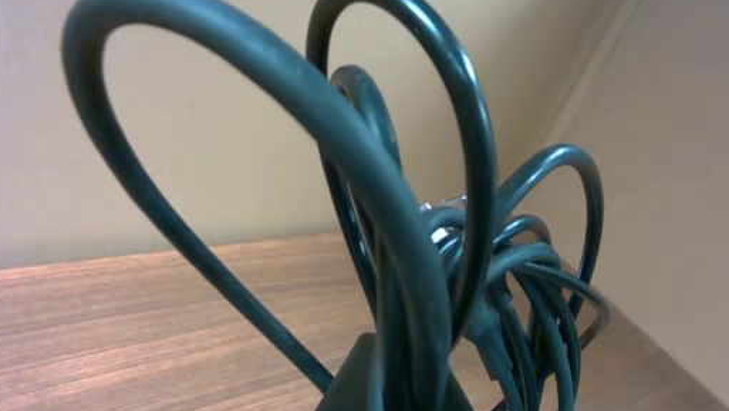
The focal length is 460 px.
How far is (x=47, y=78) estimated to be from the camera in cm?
45.1

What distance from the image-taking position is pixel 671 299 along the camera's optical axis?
75.0 centimetres

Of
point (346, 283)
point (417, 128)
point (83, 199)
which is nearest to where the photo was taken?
point (83, 199)

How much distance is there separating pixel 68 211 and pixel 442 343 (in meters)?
0.584

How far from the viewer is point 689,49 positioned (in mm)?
700

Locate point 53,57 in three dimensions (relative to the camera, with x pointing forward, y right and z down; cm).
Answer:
(44.3, -28.7, -13.7)

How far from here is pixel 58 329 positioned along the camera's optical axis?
0.494m

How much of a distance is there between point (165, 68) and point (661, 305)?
83.7cm

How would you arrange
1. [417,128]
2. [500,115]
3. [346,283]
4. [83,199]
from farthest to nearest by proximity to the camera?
1. [500,115]
2. [417,128]
3. [346,283]
4. [83,199]

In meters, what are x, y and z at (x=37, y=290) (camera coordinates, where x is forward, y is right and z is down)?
(0.522, -0.350, 0.092)

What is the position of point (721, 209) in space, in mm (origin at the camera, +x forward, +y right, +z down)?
(679, 563, 7)

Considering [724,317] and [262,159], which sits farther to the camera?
[724,317]

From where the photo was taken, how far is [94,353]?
48.3 cm

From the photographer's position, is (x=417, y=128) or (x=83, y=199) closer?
(x=83, y=199)

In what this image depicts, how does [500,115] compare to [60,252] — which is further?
[500,115]

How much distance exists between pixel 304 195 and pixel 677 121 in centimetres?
62.5

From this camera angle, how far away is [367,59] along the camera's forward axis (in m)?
0.611

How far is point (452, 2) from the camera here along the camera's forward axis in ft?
2.031

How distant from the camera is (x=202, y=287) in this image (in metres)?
0.590

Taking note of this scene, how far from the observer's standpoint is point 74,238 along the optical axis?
56.5 cm

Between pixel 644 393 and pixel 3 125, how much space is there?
0.864 metres

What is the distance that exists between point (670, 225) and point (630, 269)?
11.0 cm

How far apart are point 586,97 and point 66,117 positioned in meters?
0.827
